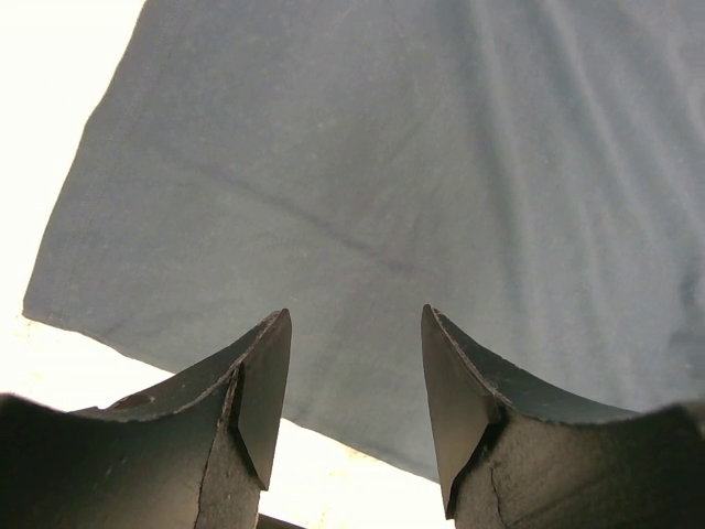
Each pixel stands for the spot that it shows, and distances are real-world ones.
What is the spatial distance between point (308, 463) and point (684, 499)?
12.39 inches

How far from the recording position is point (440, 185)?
0.30 m

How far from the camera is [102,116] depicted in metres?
0.25

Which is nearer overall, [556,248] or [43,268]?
[43,268]

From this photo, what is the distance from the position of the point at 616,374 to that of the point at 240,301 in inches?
12.07

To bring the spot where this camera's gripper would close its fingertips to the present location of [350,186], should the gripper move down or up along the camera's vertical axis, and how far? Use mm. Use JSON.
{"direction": "up", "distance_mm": 71}

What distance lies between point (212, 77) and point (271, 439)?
22.2 cm

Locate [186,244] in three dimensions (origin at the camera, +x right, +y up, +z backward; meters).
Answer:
(-0.108, 0.014, -0.272)

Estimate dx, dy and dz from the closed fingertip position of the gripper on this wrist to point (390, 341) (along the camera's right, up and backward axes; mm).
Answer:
(25, -35, -161)

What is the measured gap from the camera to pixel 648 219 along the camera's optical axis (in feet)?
1.09

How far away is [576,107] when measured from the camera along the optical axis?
306mm

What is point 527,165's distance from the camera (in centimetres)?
30.6

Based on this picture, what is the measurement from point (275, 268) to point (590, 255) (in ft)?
0.78

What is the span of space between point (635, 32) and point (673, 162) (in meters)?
0.10

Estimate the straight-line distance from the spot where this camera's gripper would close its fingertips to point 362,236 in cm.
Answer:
14.8

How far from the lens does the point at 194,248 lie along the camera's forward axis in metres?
0.27

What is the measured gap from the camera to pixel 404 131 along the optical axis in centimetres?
28.5

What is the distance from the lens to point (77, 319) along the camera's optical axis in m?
0.27

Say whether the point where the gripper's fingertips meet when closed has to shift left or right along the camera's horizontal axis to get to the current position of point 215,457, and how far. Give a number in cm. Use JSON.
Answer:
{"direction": "left", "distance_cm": 2.2}

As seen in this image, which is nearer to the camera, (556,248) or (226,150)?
(226,150)

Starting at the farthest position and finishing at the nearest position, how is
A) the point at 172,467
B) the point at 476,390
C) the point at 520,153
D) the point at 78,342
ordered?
1. the point at 520,153
2. the point at 78,342
3. the point at 476,390
4. the point at 172,467

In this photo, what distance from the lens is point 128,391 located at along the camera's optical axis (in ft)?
0.92

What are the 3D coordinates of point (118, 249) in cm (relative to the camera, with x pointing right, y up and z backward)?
(-14.8, 1.0, -26.4)

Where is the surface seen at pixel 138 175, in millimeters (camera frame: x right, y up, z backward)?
(-133, 55, -259)

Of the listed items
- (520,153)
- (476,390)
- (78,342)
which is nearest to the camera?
(476,390)

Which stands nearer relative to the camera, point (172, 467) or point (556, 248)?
point (172, 467)

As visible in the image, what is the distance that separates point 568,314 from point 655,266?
0.08 metres
